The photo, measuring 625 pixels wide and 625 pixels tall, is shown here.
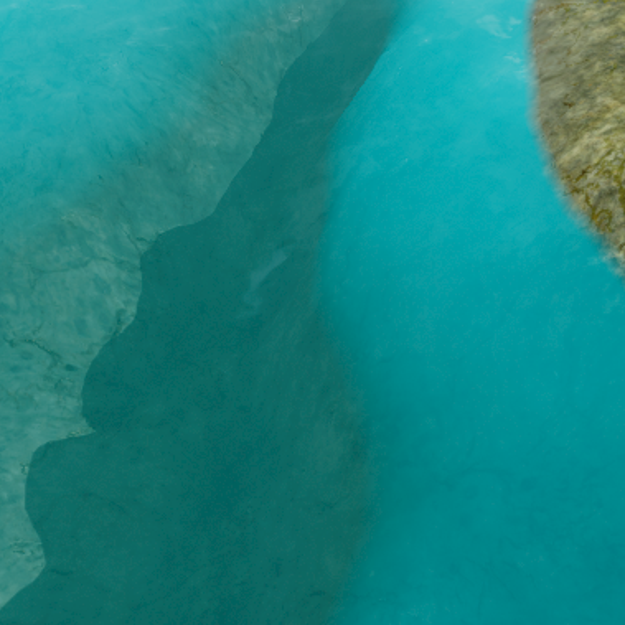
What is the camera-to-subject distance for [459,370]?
9126 millimetres

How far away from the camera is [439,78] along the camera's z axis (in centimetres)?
1131

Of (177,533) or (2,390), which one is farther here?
(177,533)

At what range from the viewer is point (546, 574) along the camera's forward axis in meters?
7.24

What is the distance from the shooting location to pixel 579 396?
7.52 metres

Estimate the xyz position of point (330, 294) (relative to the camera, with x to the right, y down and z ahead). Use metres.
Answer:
(0.44, -0.46, 11.74)

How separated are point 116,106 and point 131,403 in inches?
328

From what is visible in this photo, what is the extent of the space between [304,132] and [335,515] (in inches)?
482

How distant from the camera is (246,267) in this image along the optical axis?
54.7ft

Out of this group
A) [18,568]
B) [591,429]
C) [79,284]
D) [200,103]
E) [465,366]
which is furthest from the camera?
[200,103]

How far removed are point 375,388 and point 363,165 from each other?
4.88 meters

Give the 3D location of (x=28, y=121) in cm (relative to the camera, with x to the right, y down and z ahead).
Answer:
(-746, -513, 1400)

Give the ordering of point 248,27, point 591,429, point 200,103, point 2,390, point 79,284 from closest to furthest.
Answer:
point 591,429 → point 2,390 → point 79,284 → point 200,103 → point 248,27

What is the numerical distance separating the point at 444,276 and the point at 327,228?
13.3 feet

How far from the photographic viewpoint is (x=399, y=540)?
8.92 meters

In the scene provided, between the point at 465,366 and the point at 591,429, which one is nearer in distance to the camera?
the point at 591,429

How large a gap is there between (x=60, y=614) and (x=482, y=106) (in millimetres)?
13678

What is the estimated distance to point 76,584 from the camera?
12940 millimetres

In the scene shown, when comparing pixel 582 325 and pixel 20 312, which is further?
pixel 20 312

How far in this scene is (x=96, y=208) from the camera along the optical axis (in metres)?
15.0

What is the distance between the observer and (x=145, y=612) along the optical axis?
13730 millimetres

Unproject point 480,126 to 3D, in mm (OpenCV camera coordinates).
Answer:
(3326, -3683, 9764)

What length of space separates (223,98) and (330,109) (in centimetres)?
383
